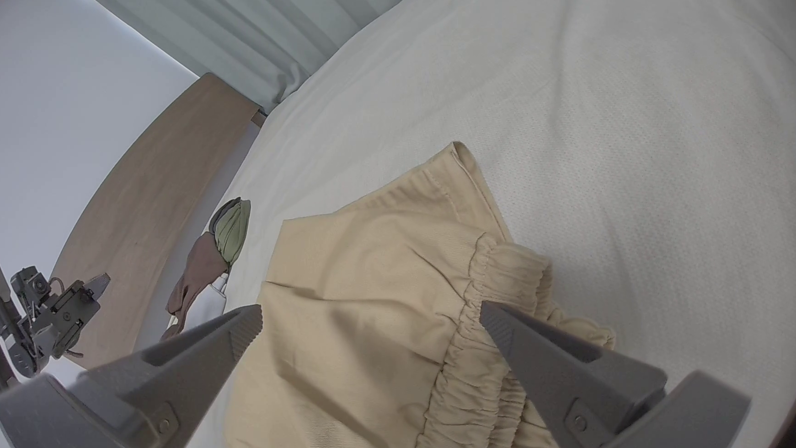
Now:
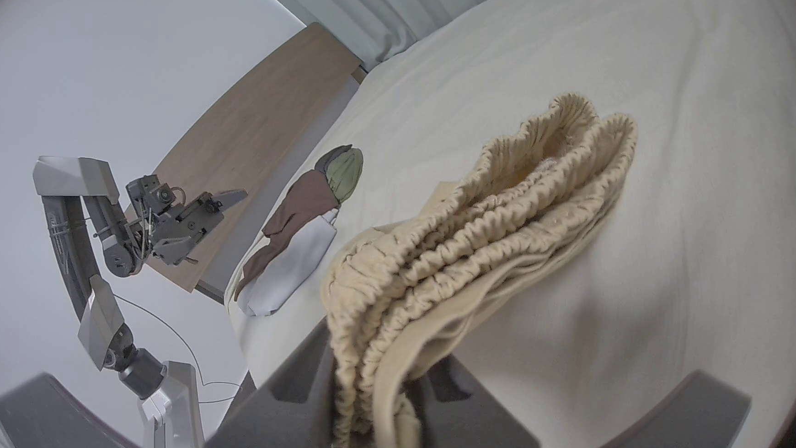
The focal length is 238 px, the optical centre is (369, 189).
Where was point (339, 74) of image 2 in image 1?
[238, 123]
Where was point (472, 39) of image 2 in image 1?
[350, 63]
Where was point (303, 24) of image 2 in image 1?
[196, 77]
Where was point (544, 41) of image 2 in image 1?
[410, 45]
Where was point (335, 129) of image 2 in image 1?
[235, 181]
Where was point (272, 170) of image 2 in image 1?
[178, 238]
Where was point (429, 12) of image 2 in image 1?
[317, 46]
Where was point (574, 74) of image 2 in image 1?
[434, 68]
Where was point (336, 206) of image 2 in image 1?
[226, 269]
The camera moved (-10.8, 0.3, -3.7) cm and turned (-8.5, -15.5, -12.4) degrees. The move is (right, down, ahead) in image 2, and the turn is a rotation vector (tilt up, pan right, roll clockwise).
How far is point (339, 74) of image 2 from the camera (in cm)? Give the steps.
Match in image 1: (238, 123)
Lens distortion: too large to triangulate
Estimated depth ≈ 129.3 cm
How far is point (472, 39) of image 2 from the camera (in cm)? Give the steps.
Match in image 1: (350, 63)
Lens distortion: too large to triangulate
Estimated depth ≈ 61.2 cm
